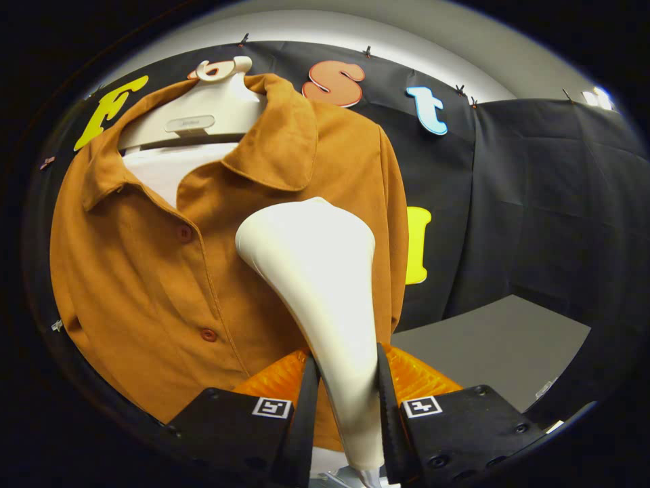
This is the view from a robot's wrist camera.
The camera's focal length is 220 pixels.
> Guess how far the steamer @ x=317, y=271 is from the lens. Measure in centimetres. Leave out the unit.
11.7
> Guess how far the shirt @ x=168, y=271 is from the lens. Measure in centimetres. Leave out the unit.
14.1
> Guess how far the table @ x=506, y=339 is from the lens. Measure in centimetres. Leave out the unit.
28.7
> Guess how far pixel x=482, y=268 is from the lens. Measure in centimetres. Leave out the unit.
81.8
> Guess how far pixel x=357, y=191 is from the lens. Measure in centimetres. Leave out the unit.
19.8
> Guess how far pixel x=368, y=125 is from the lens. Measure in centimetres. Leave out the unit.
21.4
